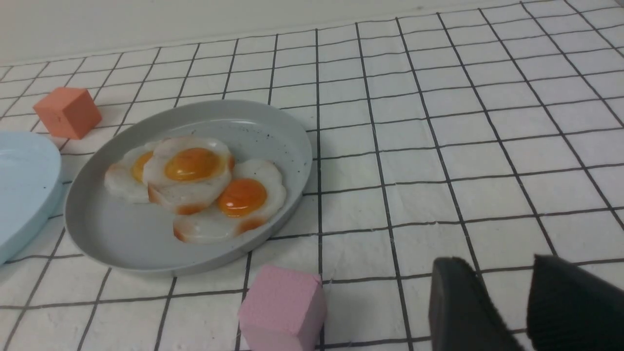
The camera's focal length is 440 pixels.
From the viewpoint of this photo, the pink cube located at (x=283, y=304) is 227 mm away.
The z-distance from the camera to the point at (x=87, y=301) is 285 mm.
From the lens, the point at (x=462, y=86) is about 410 mm away.
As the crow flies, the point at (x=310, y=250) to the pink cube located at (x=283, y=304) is 69 mm.
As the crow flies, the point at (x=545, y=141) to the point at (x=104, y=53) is 504 mm.
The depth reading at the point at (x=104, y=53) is 550 mm.
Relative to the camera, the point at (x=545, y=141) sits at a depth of 343 mm.
